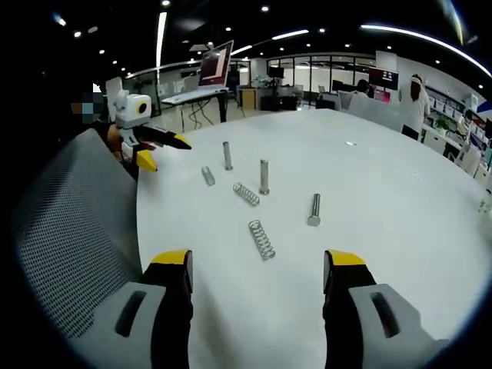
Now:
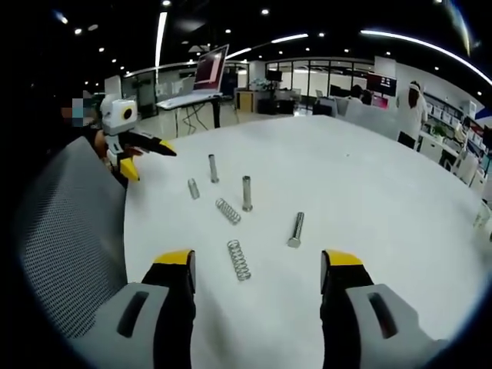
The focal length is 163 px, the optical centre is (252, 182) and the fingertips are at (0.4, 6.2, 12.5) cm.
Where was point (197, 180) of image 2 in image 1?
[211, 168]
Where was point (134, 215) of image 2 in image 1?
[149, 204]
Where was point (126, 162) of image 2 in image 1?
[143, 154]
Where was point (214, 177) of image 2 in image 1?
[228, 165]
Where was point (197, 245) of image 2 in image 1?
[217, 228]
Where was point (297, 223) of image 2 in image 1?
[315, 203]
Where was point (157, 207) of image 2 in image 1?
[172, 196]
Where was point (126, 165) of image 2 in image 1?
[143, 157]
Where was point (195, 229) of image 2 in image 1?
[213, 214]
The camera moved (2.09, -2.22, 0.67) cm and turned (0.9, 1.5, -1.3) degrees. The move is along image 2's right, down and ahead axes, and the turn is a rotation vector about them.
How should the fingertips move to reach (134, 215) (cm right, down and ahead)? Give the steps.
Match in image 1: (149, 204)
Lens distortion: too large to triangulate
Depth by eye: about 24.9 cm
Right of the camera: about -22.4 cm
Down from the camera: about 6.4 cm
From the fingertips = (right, down, depth) - fingertips = (-22.4, 6.4, 24.9) - (0.4, 6.2, 12.5) = (-22.8, 0.2, 12.4) cm
If I closed now, would that point be between the fingertips? no
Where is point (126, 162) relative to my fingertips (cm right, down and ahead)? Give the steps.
Match in image 1: (143, 154)
Lens distortion: too large to triangulate
Depth by eye: about 21.4 cm
Right of the camera: about -21.2 cm
Down from the camera: about -3.4 cm
From the fingertips = (right, down, depth) - fingertips = (-21.2, -3.4, 21.4) - (0.4, 6.2, 12.5) = (-21.6, -9.6, 8.9) cm
If I closed now, would that point be between the fingertips? no
